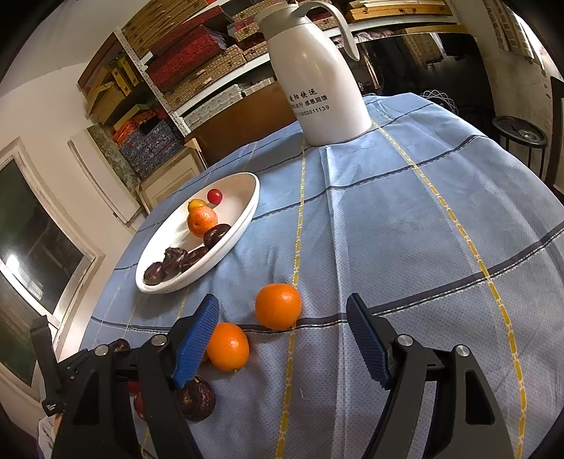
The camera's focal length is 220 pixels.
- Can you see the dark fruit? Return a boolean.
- True
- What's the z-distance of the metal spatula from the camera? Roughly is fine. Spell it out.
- Not found.
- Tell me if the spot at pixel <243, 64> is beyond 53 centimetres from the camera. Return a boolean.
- True
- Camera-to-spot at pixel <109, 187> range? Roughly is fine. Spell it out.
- One hundred sixteen centimetres.
